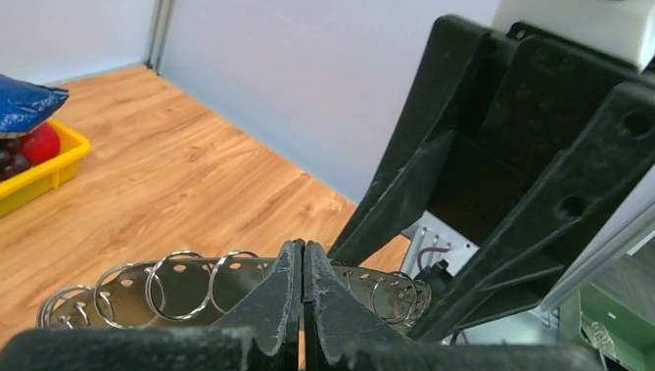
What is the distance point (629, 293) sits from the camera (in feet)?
10.07

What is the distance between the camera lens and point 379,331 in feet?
0.26

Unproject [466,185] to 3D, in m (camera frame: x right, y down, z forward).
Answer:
(0.065, 0.000, 0.201)

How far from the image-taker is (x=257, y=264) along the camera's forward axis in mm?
152

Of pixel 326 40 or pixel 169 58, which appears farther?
pixel 169 58

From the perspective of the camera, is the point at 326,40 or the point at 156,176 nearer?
the point at 156,176

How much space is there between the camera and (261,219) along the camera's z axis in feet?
2.35

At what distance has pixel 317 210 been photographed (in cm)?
80.6

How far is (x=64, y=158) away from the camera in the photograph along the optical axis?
0.55 metres

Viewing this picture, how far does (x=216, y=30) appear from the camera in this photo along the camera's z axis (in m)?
0.91

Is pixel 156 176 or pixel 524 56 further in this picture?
pixel 156 176

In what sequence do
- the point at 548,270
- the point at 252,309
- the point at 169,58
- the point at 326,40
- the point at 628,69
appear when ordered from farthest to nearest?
the point at 169,58 > the point at 326,40 > the point at 548,270 > the point at 628,69 > the point at 252,309

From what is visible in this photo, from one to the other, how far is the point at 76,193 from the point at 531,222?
2.006 feet

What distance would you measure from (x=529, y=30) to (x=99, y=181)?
2.040ft

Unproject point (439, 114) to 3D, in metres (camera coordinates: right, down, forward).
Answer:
(0.045, -0.029, 0.176)

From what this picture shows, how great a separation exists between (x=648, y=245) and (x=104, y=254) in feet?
15.58

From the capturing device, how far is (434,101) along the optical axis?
177mm

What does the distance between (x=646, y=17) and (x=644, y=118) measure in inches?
1.48

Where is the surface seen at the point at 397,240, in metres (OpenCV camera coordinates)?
(0.134, 0.108, 0.832)

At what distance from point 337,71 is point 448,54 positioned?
704 mm

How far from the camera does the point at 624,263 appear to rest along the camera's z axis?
11.268 ft

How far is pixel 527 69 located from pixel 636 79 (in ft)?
0.11

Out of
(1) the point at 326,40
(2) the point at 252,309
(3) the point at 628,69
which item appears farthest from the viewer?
(1) the point at 326,40
